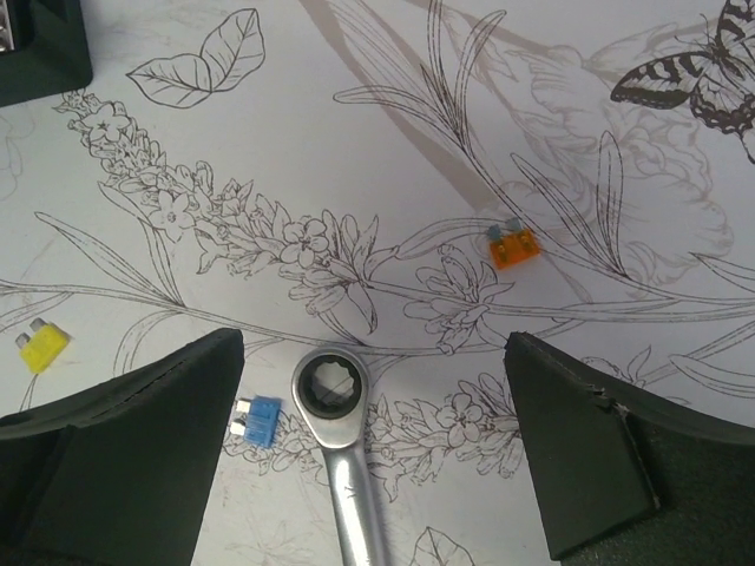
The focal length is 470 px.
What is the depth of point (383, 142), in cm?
20.3
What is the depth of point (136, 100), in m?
0.210
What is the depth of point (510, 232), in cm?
19.8
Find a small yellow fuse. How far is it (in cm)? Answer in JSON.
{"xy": [40, 348], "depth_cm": 20.6}
